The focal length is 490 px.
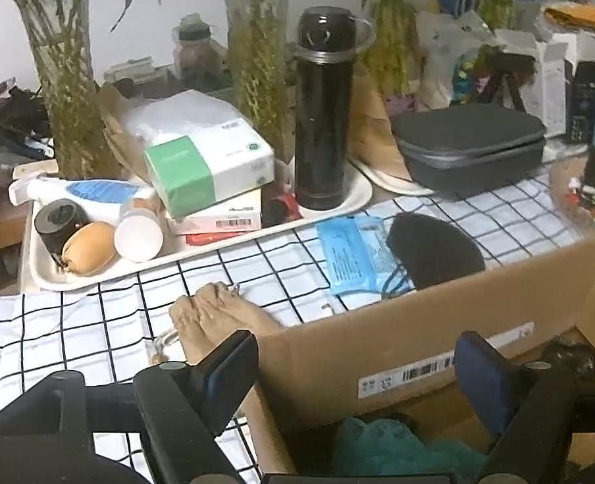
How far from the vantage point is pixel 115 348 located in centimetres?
43.8

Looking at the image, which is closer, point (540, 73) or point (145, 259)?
point (145, 259)

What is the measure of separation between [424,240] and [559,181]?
303 mm

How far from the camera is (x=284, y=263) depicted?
534 mm

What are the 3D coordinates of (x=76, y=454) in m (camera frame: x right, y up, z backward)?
(-0.036, -0.033, -0.067)

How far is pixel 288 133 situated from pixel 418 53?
0.251 metres

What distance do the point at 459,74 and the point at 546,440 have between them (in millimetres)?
778

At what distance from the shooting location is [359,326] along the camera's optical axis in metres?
0.246

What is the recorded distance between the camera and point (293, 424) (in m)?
0.268

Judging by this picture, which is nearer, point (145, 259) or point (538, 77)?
point (145, 259)

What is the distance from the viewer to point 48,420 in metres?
0.084

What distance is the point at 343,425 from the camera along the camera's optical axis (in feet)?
0.890

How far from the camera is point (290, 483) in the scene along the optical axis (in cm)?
6.3

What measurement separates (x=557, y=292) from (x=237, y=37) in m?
0.507

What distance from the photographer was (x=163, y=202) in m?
0.546

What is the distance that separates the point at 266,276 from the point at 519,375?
1.400ft

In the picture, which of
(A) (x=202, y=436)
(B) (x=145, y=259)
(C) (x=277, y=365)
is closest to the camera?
(A) (x=202, y=436)

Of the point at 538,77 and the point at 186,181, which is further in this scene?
the point at 538,77

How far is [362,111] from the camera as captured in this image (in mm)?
610

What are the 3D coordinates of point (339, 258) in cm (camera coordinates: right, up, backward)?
(4.4, -1.8, -52.1)

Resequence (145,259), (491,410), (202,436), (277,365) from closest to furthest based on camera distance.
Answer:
1. (202,436)
2. (491,410)
3. (277,365)
4. (145,259)

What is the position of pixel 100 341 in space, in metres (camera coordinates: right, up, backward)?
(-0.194, -0.096, -0.443)

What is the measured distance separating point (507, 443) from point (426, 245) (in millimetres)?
418
